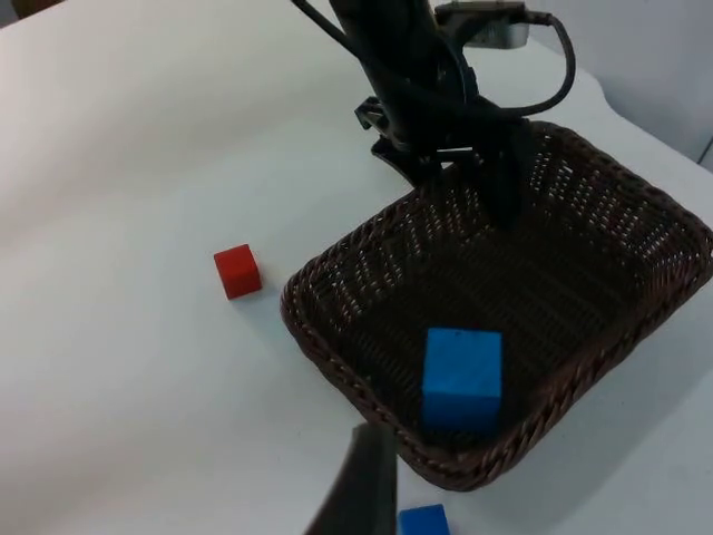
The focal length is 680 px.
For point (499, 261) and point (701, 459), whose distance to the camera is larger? It would be point (499, 261).
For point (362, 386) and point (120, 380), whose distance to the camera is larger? It would be point (120, 380).
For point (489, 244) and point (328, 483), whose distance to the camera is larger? It would be point (489, 244).
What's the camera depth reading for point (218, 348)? Roughly 52.9 cm.
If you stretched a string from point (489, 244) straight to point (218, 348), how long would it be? Around 24.2 cm, point to point.
